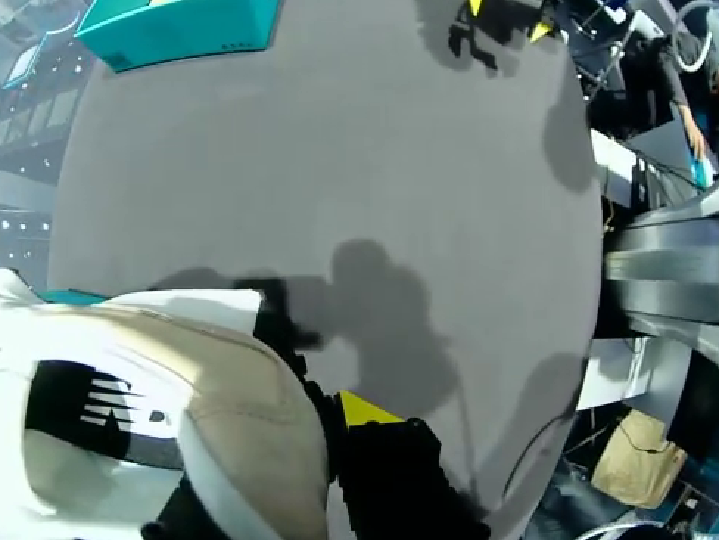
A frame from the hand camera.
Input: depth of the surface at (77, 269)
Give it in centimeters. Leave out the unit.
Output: 35
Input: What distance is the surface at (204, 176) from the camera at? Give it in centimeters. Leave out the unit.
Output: 37
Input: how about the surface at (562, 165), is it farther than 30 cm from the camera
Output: Yes.
